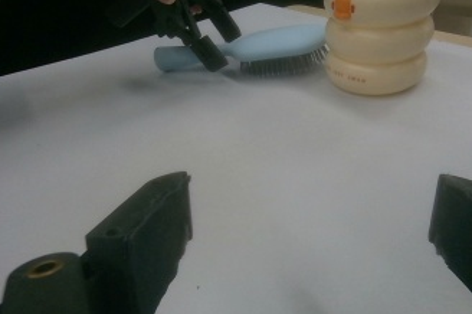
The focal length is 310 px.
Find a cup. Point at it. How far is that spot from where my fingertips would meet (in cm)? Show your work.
Where the fingertips would meet: at (306, 185), depth ≈ 11.2 cm
Cup: at (379, 43), depth ≈ 27.6 cm
Ahead = object depth - fingertip depth = 27.6 - 11.2 = 16.4 cm
Right of the fingertips ≈ 7.8 cm
Down from the fingertips ≈ -11.5 cm
Distance = sqrt(ahead^2 + right^2 + down^2) = sqrt(16.4^2 + 7.8^2 + (-11.5)^2) = 21.5 cm
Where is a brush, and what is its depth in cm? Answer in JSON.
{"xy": [279, 43], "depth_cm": 35.1}
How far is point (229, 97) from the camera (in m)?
0.340
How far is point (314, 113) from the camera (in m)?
0.300
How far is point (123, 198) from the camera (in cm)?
23.3
